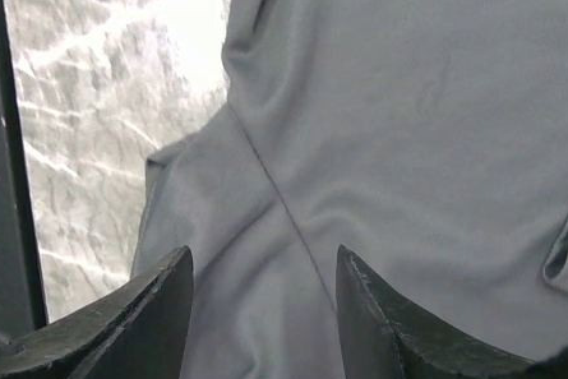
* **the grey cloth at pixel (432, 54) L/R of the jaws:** right
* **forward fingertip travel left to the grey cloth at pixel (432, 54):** 0.112 m
